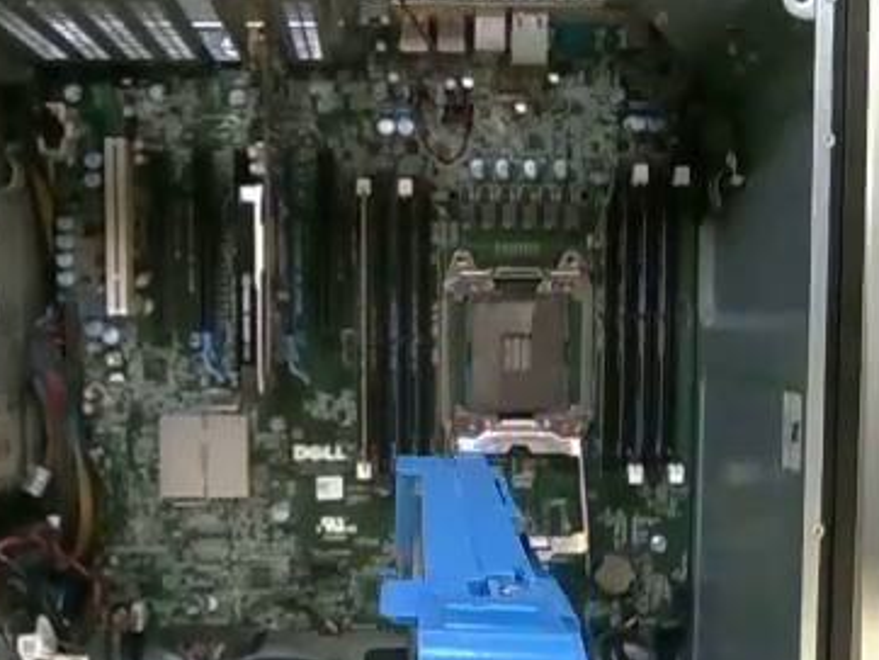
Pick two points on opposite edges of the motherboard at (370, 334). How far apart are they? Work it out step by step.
True size ≈ 31.2 cm
Edge pixels: (75, 354), (690, 313)
Size in the image = √((690 − 75)² + (354 − 313)²) = 616 px
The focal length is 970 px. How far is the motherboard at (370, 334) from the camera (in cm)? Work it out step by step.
Distance = focal length × true size ÷ size in the image = 970 × 31.2 ÷ 616 = 49.1 cm
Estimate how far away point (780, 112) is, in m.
0.384
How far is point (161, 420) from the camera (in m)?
0.487
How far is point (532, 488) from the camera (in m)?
0.493
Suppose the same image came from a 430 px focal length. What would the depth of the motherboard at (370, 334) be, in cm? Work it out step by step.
Distance = focal length × true size ÷ size in the image = 430 × 31.2 ÷ 616 = 21.8 cm
